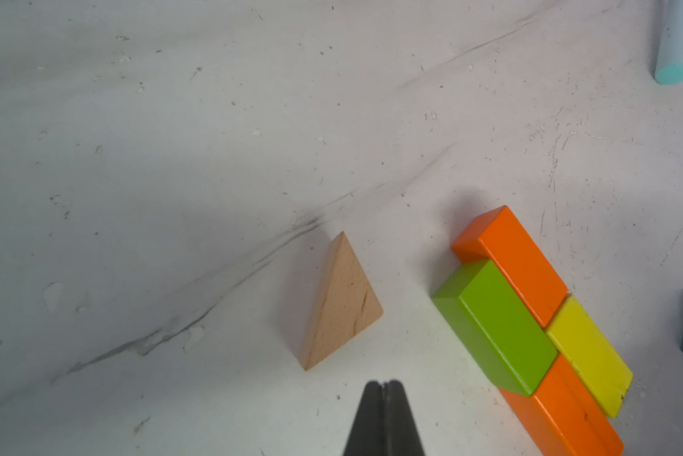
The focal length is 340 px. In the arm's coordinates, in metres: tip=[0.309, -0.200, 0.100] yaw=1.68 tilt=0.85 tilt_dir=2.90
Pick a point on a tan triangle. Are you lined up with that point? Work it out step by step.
Tan triangle: pixel (346, 309)
Where the gripper would land if lowered straight down: (327, 370)
Gap right in the image ≈ 0.001 m
Gap up in the image ≈ 0.025 m
Image right, in the arm's axes = (cos(yaw), sin(yaw)) = (cos(1.68), sin(1.68)) = (-0.109, 0.994)
Image up, in the arm's axes = (-sin(yaw), cos(yaw)) = (-0.994, -0.109)
Move = gap right * image right + gap up * image up = 0.001 * (-0.109, 0.994) + 0.025 * (-0.994, -0.109) = (-0.025, -0.002) m
Goal = tip + move = (0.309, -0.200) + (-0.025, -0.002) = (0.284, -0.202) m
Distance to move = sqrt((-0.025)^2 + (-0.002)^2) = 0.025 m
Lined up (within 0.02 m)? 0.025 >= 0.02, so no
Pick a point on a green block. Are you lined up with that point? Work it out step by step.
Green block: pixel (479, 305)
Where the gripper would land if lowered straight down: (327, 370)
Gap right in the image ≈ 0.070 m
Gap up in the image ≈ 0.029 m
Image right, in the arm's axes = (cos(yaw), sin(yaw)) = (cos(1.68), sin(1.68)) = (-0.109, 0.994)
Image up, in the arm's axes = (-sin(yaw), cos(yaw)) = (-0.994, -0.109)
Move = gap right * image right + gap up * image up = 0.070 * (-0.109, 0.994) + 0.029 * (-0.994, -0.109) = (-0.036, 0.066) m
Goal = tip + move = (0.309, -0.200) + (-0.036, 0.066) = (0.273, -0.134) m
Distance to move = sqrt((-0.036)^2 + 0.066^2) = 0.075 m
Lined up (within 0.02 m)? 0.075 >= 0.02, so no
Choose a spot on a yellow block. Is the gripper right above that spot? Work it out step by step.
Yellow block: pixel (606, 375)
Where the gripper would land if lowered straight down: (327, 370)
Gap right in the image ≈ 0.151 m
Gap up in the image ≈ -0.006 m
Image right, in the arm's axes = (cos(yaw), sin(yaw)) = (cos(1.68), sin(1.68)) = (-0.109, 0.994)
Image up, in the arm's axes = (-sin(yaw), cos(yaw)) = (-0.994, -0.109)
Move = gap right * image right + gap up * image up = 0.151 * (-0.109, 0.994) + (-0.006) * (-0.994, -0.109) = (-0.010, 0.151) m
Goal = tip + move = (0.309, -0.200) + (-0.010, 0.151) = (0.299, -0.049) m
Distance to move = sqrt((-0.010)^2 + 0.151^2) = 0.151 m
Lined up (within 0.02 m)? 0.151 >= 0.02, so no
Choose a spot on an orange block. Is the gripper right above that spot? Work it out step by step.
Orange block: pixel (566, 423)
Where the gripper would land if lowered straight down: (327, 370)
Gap right in the image ≈ 0.118 m
Gap up in the image ≈ -0.026 m
Image right, in the arm's axes = (cos(yaw), sin(yaw)) = (cos(1.68), sin(1.68)) = (-0.109, 0.994)
Image up, in the arm's axes = (-sin(yaw), cos(yaw)) = (-0.994, -0.109)
Move = gap right * image right + gap up * image up = 0.118 * (-0.109, 0.994) + (-0.026) * (-0.994, -0.109) = (0.013, 0.120) m
Goal = tip + move = (0.309, -0.200) + (0.013, 0.120) = (0.322, -0.080) m
Distance to move = sqrt(0.013^2 + 0.120^2) = 0.121 m
Lined up (within 0.02 m)? 0.121 >= 0.02, so no
